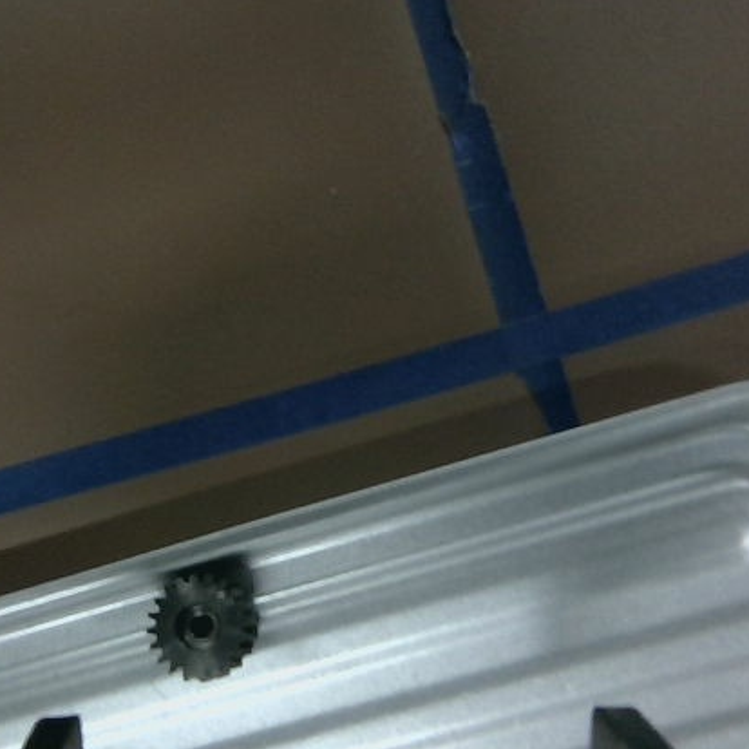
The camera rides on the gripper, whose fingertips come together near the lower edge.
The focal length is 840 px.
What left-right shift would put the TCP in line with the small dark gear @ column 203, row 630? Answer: 1.0 in left
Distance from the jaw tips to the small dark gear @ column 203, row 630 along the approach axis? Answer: About 0.6 in
